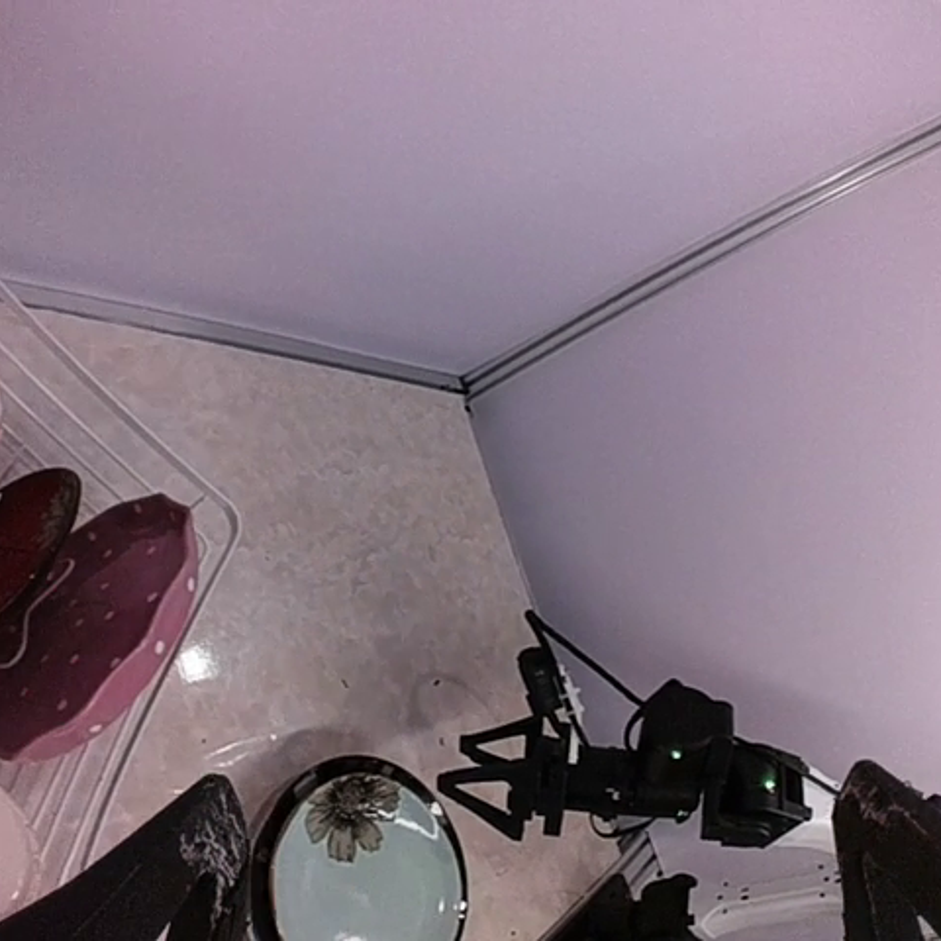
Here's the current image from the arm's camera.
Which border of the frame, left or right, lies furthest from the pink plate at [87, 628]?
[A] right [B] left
A
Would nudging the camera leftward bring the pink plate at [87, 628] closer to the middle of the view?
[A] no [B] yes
B
